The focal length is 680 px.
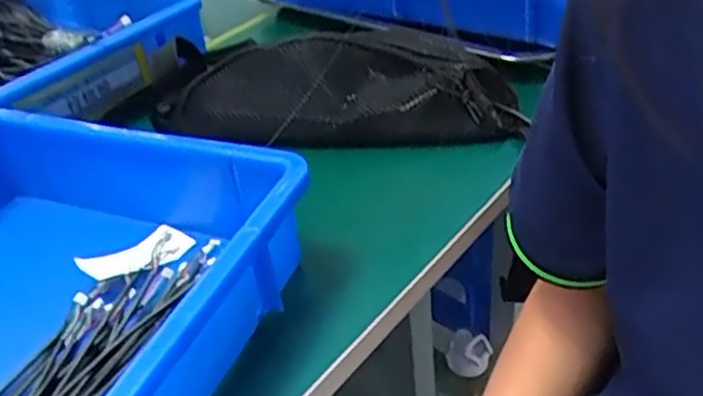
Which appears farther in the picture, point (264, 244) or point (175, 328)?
point (264, 244)

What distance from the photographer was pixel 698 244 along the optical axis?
0.295 meters

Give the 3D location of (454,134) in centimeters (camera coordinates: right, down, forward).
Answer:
(8.0, -4.9, 52.8)

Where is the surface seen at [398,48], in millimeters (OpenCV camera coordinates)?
(39, -125, 568)

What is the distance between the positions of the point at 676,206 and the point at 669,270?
0.033 metres

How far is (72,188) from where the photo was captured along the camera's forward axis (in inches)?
20.01

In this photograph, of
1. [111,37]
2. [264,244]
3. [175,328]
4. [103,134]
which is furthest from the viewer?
[111,37]

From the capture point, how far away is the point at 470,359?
98.4 cm

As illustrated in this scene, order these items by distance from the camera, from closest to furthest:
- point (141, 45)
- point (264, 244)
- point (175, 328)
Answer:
1. point (175, 328)
2. point (264, 244)
3. point (141, 45)

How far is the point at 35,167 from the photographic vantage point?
518 mm

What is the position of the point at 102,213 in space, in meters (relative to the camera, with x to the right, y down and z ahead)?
(-0.190, 0.011, 0.517)

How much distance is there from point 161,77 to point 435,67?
0.241 metres

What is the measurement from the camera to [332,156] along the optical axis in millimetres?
536

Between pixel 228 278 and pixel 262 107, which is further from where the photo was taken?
pixel 262 107

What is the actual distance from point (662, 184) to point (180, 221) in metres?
0.319

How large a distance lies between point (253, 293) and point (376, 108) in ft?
0.714

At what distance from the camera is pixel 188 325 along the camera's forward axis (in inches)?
12.31

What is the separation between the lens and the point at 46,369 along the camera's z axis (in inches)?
15.00

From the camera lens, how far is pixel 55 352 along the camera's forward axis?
1.278 feet

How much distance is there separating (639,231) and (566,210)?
2.47 inches

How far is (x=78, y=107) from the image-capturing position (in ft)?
2.027

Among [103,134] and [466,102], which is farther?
[466,102]

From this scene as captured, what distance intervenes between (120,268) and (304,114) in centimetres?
18.6
